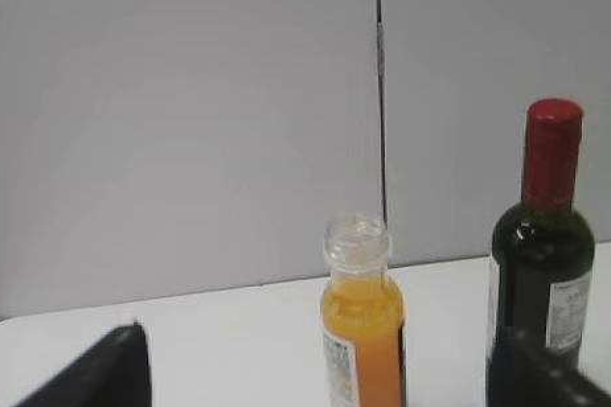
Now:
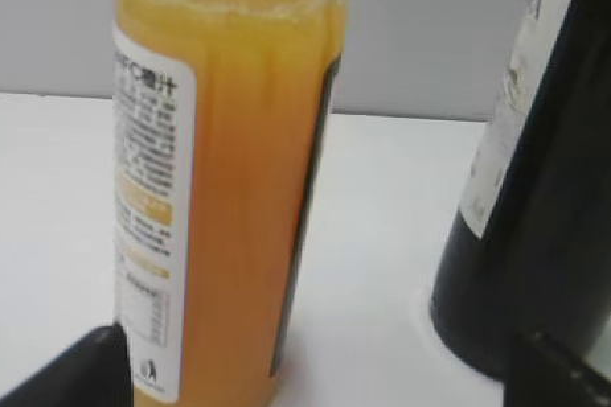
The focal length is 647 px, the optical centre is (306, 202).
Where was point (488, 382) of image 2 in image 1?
out of view
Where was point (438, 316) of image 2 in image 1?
[490, 401]
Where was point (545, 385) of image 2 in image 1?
on the gripper
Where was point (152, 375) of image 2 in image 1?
out of view
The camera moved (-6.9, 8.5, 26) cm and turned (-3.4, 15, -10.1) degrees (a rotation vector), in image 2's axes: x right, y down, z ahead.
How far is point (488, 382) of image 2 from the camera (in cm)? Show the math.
In image 1: out of view, so can't triangulate
Depth ≈ 23.5 cm
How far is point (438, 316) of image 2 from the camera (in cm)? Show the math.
In image 1: (490, 401)
Lens distortion: small
Without the rotation = (490, 401) rotated by (3.4, -15, 10.1) degrees = (283, 367)
Disparity in x = 283 − 438 = -155 px
Pixels from centre = 283 − 306 = -23 px
Depth = (focal length × move right − pixels from centre × move ahead) / disparity = (647 × (-6.9) − (-23) × 26) / (-155) = (-4464.3 − (-598)) / (-155) = -3866.3 / (-155) = 24.9 cm
